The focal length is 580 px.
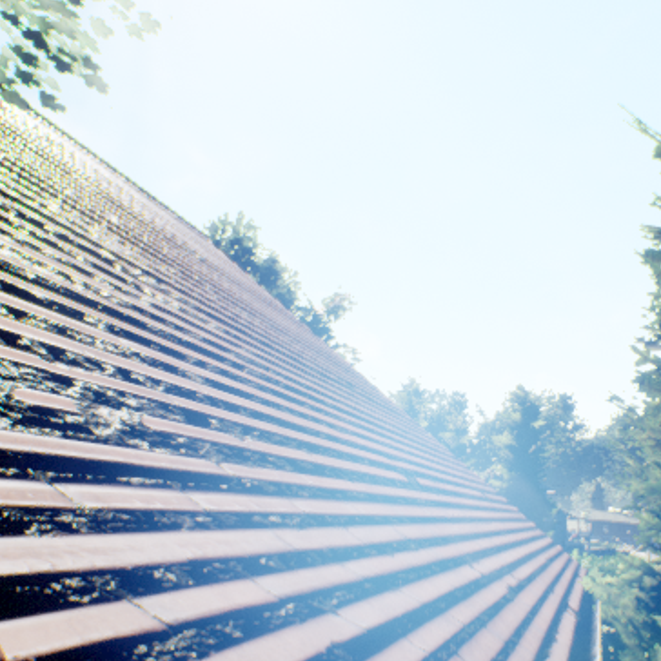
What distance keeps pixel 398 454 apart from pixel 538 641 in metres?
2.31

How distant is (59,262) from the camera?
3.09 metres

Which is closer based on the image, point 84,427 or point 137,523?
point 137,523

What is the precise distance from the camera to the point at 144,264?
4.44m

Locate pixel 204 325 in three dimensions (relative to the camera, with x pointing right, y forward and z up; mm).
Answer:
(-815, 4158, 5)

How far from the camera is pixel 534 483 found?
4900 cm

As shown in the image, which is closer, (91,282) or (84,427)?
(84,427)

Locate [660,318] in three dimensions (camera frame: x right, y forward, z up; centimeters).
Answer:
(517, 845, 19)

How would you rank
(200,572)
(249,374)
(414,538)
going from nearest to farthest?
1. (200,572)
2. (414,538)
3. (249,374)

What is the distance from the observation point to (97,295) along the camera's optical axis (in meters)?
3.07

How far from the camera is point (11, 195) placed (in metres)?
3.51

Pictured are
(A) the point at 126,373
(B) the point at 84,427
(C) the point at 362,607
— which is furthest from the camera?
(A) the point at 126,373

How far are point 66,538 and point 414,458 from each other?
493cm

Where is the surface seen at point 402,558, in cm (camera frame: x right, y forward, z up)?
(38, 291, -119)

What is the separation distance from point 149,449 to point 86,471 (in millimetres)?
370

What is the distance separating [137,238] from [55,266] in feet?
6.89

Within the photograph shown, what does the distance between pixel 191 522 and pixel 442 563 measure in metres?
2.06

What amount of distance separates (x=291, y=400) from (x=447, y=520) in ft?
5.43

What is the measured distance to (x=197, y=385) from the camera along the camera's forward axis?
117 inches

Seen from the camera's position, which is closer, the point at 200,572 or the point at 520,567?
the point at 200,572

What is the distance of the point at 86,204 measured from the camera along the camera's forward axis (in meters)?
4.74

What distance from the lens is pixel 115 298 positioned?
3.23 meters

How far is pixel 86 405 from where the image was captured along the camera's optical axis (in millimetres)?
2006
